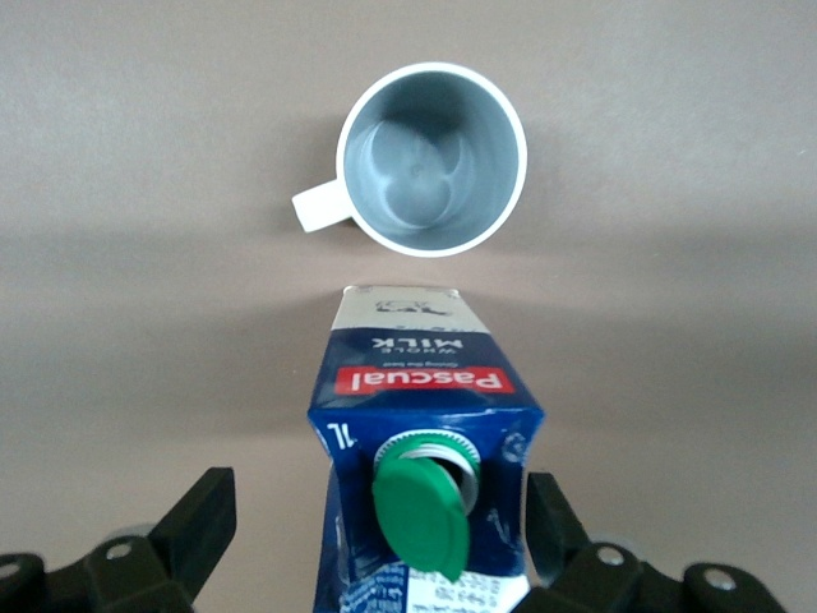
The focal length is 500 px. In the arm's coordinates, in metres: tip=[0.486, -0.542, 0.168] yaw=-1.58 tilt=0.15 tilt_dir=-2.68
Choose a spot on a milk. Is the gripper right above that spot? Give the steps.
Milk: pixel (428, 434)
Going straight down, the gripper lands at: (381, 499)
Gap right in the image: about 0.014 m
Gap up in the image: about 0.031 m
Image right, in the arm's axes = (cos(yaw), sin(yaw)) = (cos(-1.58), sin(-1.58)) = (-0.009, -1.000)
Image up, in the arm's axes = (-sin(yaw), cos(yaw)) = (1.000, -0.009)
Move = gap right * image right + gap up * image up = 0.014 * (-0.009, -1.000) + 0.031 * (1.000, -0.009) = (0.031, -0.014) m
New position = tip + move = (0.486, -0.542) + (0.031, -0.014) = (0.517, -0.556) m
Distance to move = sqrt(0.031^2 + (-0.014)^2) = 0.034 m
Lined up (within 0.02 m)? 0.034 >= 0.02, so no
